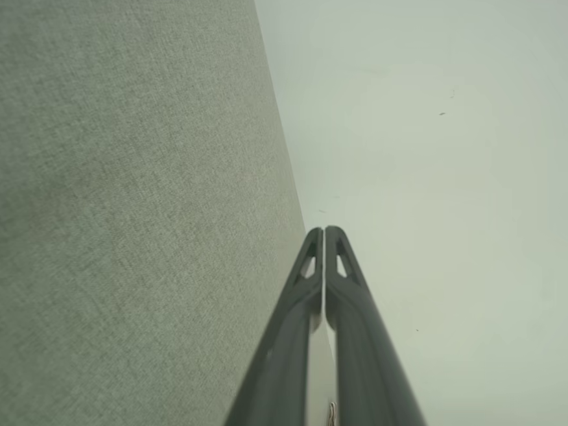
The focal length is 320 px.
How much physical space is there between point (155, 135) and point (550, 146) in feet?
1.84

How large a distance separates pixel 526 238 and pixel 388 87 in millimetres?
370

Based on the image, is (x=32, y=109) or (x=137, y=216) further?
(x=137, y=216)

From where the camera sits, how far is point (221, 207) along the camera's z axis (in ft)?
0.95

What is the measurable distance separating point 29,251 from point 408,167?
503 mm

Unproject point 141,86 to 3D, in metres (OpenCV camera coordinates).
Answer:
(-0.090, -0.081, 0.212)

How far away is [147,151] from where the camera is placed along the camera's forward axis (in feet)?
0.69

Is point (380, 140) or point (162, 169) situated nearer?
point (162, 169)

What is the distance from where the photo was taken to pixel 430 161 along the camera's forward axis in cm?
50.4

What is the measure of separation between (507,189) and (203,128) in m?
0.50

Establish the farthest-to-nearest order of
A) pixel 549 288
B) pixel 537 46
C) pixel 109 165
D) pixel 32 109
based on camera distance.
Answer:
pixel 549 288 → pixel 537 46 → pixel 109 165 → pixel 32 109

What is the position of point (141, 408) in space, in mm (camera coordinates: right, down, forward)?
(-83, 114, 183)

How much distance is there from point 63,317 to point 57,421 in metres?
0.05

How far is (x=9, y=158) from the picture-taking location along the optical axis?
13.8 cm

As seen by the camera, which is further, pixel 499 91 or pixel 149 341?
pixel 499 91

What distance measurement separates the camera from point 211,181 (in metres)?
0.28

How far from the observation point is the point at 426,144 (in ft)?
1.63

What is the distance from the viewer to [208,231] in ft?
0.87

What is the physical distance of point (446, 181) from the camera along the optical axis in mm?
510

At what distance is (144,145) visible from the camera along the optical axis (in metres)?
0.21

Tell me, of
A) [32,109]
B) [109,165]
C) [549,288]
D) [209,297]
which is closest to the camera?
[32,109]

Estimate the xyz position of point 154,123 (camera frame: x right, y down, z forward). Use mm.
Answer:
(-85, -59, 219)

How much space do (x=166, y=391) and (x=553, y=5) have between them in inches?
24.93
